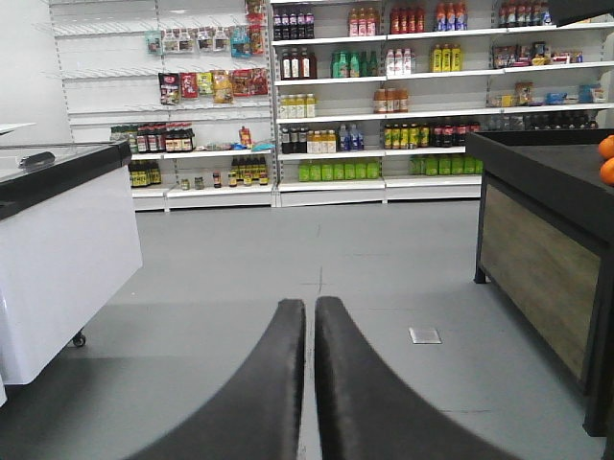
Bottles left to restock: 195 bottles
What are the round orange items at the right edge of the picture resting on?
The dark-topped counter

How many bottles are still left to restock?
195 bottles

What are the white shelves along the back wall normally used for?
Storing and displaying goods

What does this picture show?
A shop-like room with a grey floor, counters on both sides and white shelves of colourful bottles and packets along the back wall.

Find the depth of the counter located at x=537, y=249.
I'd say 5.5 feet.

